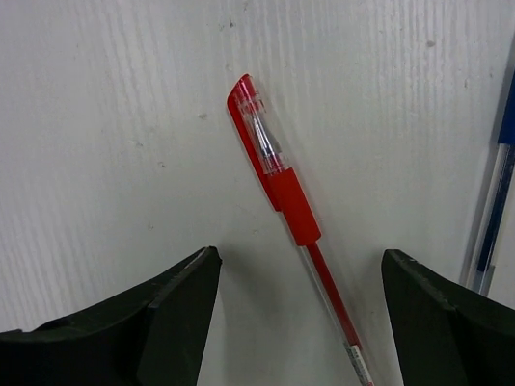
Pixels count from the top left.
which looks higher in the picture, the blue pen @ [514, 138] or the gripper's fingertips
the blue pen @ [514, 138]
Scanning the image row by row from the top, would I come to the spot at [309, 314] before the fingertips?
no
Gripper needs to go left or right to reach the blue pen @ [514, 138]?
right
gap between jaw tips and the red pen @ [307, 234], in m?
0.011 m
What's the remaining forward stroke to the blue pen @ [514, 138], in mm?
25 mm
